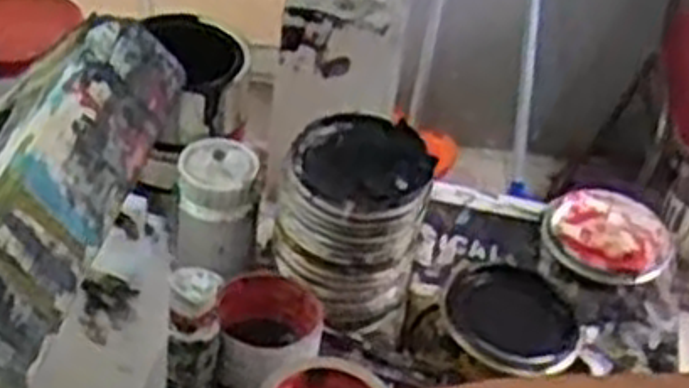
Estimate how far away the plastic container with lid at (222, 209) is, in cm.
89.6
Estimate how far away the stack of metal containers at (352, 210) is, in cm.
87.0
